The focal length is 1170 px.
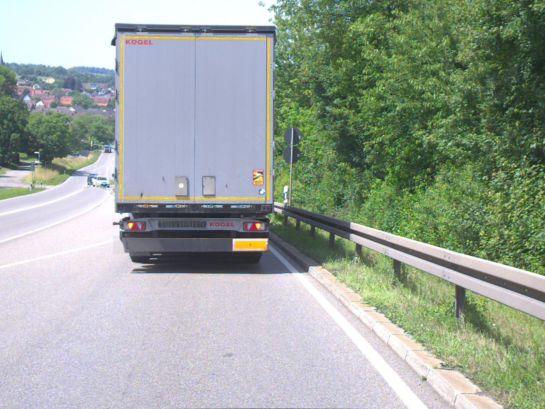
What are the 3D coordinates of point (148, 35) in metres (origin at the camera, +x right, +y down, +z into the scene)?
(-1.96, -2.63, 18.32)

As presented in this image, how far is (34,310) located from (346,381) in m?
5.58

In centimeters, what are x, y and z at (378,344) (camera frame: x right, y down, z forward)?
(99, 130, 1090)

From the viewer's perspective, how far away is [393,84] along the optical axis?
28.9 meters

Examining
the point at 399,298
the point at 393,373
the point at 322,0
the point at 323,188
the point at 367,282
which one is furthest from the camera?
the point at 323,188

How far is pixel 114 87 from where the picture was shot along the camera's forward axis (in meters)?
18.1

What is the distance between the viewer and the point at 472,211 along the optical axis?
1980cm

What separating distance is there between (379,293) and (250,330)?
104 inches

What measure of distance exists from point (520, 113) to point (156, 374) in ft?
38.7

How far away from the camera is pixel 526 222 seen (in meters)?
17.4

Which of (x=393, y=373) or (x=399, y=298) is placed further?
(x=399, y=298)

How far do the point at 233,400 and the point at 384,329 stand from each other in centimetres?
373

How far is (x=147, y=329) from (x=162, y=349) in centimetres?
140

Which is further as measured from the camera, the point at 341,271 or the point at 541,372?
the point at 341,271

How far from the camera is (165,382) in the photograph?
876cm

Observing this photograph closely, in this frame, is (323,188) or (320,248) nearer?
(320,248)

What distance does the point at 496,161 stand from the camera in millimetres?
19990

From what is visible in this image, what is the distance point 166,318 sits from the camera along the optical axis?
1284cm

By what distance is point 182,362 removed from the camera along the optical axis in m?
9.68

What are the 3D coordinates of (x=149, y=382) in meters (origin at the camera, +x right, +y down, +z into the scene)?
(-0.92, 1.33, 8.73)

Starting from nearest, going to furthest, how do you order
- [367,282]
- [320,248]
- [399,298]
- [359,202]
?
[399,298] < [367,282] < [320,248] < [359,202]

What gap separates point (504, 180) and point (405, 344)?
9.95m

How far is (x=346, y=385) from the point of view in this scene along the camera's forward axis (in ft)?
28.8
